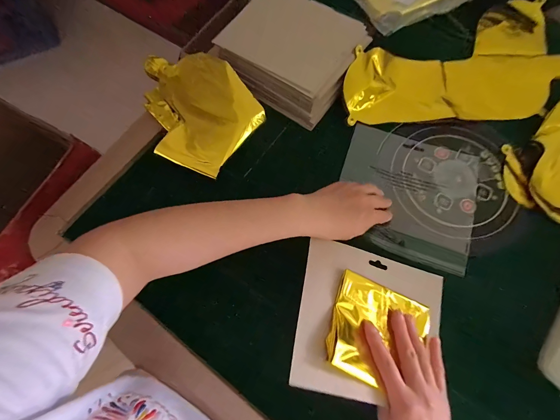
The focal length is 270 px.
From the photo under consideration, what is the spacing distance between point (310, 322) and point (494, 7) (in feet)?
2.24

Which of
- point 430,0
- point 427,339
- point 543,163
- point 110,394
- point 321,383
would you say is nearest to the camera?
point 110,394

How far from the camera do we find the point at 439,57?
51.2cm

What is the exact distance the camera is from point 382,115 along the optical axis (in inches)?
18.12

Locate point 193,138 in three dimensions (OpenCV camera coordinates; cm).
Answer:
(-13.0, -10.8, 41.4)

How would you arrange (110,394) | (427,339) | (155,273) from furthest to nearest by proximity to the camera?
(427,339) > (155,273) > (110,394)

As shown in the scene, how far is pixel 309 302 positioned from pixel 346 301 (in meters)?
0.05

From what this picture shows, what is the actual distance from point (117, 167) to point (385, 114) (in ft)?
1.45

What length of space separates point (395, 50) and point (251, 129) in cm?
32.0

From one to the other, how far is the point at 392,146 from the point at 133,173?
424 mm

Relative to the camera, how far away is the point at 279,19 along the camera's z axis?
58.1cm

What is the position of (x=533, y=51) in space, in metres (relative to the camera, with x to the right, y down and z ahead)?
(0.465, -0.291, 0.504)

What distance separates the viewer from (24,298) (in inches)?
7.45

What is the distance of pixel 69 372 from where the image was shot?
19.5 cm

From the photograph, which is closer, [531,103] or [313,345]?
[313,345]

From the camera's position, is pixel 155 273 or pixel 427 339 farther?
pixel 427 339

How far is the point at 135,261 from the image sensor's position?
0.28 m

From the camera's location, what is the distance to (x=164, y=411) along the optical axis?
25.0cm

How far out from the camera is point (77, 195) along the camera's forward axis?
0.42 metres

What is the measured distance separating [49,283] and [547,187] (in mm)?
601

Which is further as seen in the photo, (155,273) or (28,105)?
(28,105)

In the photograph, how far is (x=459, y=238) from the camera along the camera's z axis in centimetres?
38.7

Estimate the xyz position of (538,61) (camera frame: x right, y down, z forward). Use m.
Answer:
(0.467, -0.269, 0.495)
